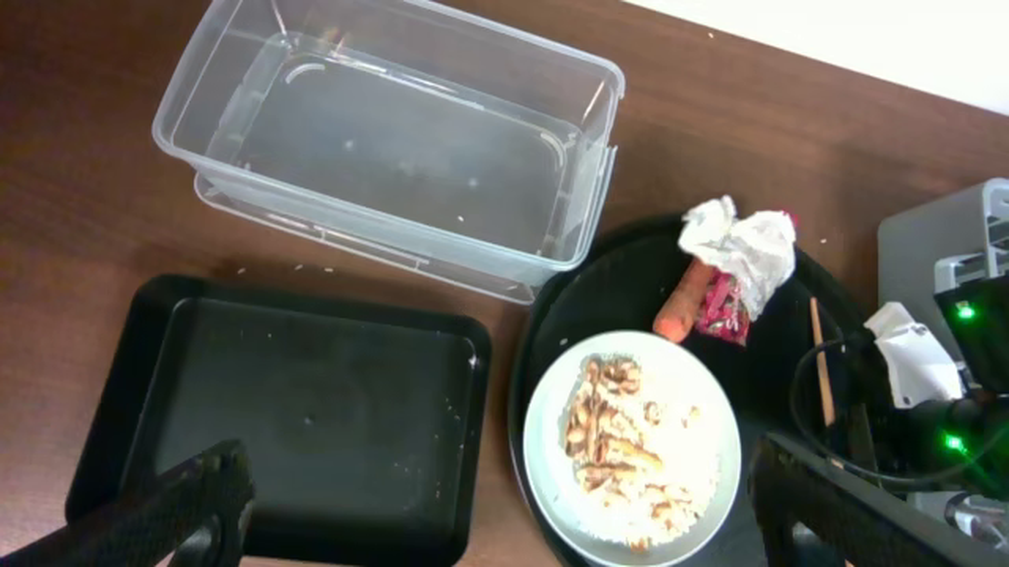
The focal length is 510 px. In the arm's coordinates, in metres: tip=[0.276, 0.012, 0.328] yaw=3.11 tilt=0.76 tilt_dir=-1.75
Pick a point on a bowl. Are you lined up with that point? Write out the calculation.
Bowl: pixel (659, 355)
Where the gripper would land if lowered vertically: (444, 444)
Offset right in the image ≈ 0.184 m
Offset up in the image ≈ 0.078 m
Image right, in the arm's axes = (cos(yaw), sin(yaw)) = (cos(3.11), sin(3.11)) = (-1.000, 0.032)
Image up, in the arm's axes = (-sin(yaw), cos(yaw)) = (-0.032, -1.000)
Move = offset right × image right + offset up × image up = 0.184 × (-1.000, 0.032) + 0.078 × (-0.032, -1.000) = (-0.186, -0.072) m
Goal = tip + move = (0.276, 0.012) + (-0.186, -0.072) = (0.090, -0.060) m
Length of the move = √((-0.186)² + (-0.072)²) = 0.199 m
Lined up (within 0.02 m)? 0.199 ≥ 0.02, so no
